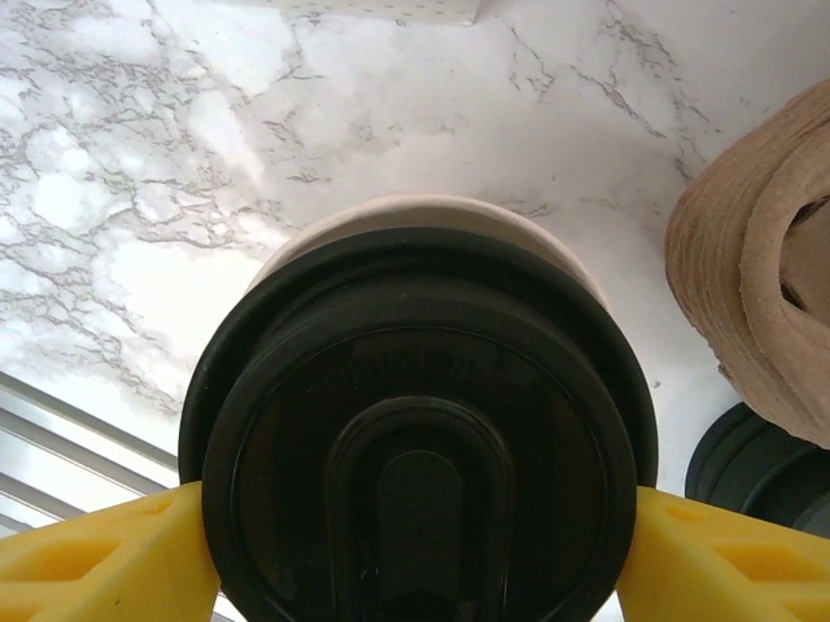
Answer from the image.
Prompt: left/right + up/down from the tool axis to the takeout coffee at (415, 428)
(in inches) Round it. Digits only. Use signs: + is left and up.
Response: [+0, +1]

Prompt: I need to know whether the loose black lid at (759, 467) is less than 3.5 in from the hand's fingertips. Return a boolean.
Response: False

Prompt: How much distance separates the camera from the takeout coffee at (415, 428)? (in inches) Round it. Digits only.
Response: 3

